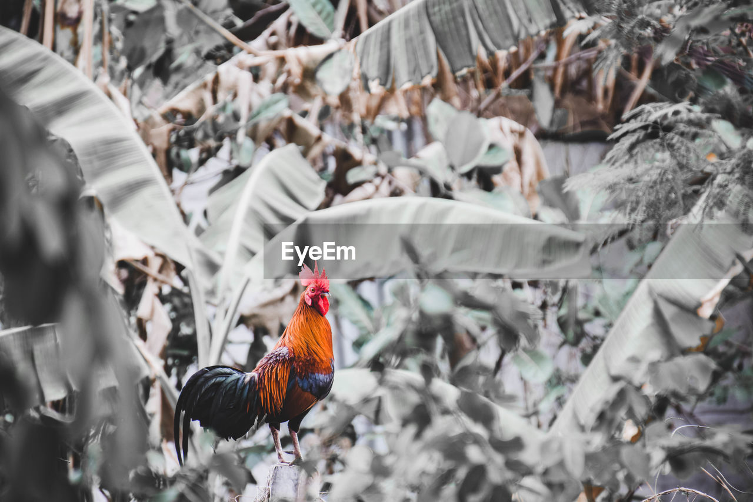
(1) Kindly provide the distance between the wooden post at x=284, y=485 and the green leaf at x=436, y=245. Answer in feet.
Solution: 2.8
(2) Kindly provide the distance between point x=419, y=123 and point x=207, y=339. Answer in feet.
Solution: 3.8
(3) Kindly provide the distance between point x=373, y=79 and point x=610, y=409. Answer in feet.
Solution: 4.4
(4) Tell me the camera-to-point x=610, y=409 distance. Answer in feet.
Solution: 6.7
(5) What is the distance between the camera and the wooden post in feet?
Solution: 6.4
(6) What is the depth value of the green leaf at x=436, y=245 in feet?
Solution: 7.5
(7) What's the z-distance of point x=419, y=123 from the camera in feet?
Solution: 9.1
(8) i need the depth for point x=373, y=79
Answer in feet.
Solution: 8.3
